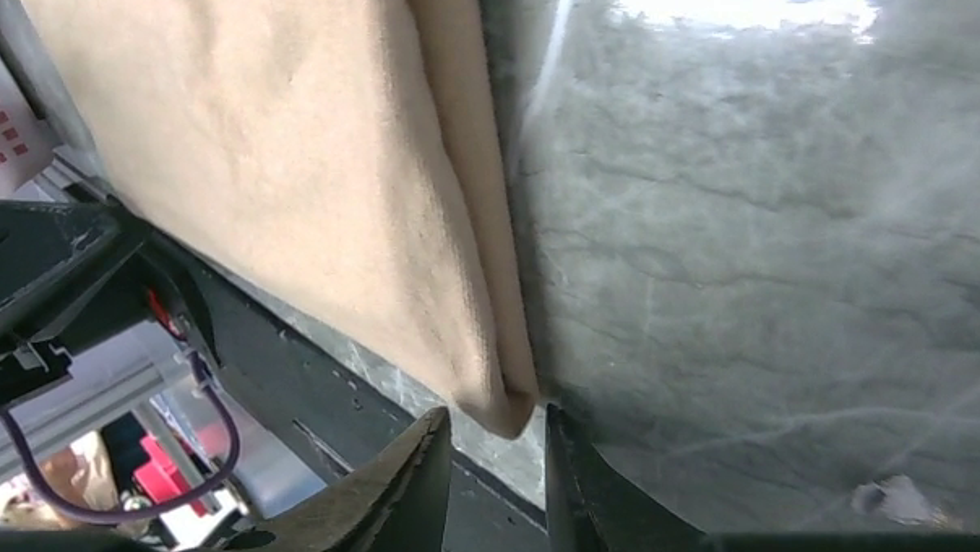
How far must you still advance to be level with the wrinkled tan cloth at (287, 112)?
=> 3.9 cm
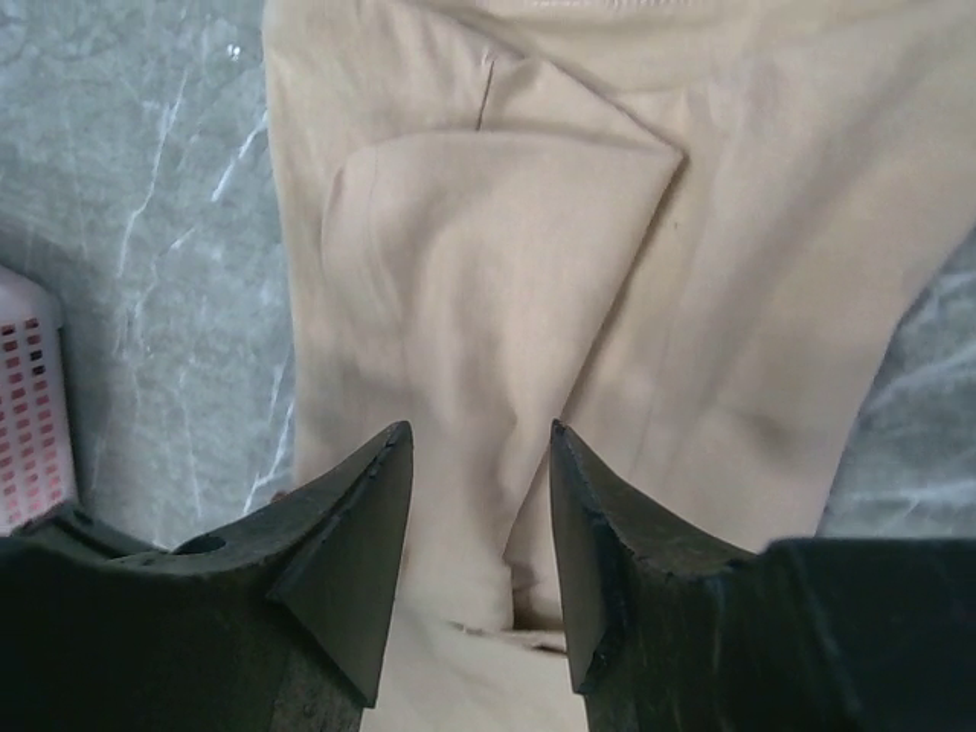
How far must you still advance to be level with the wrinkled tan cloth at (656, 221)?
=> 7.2 cm
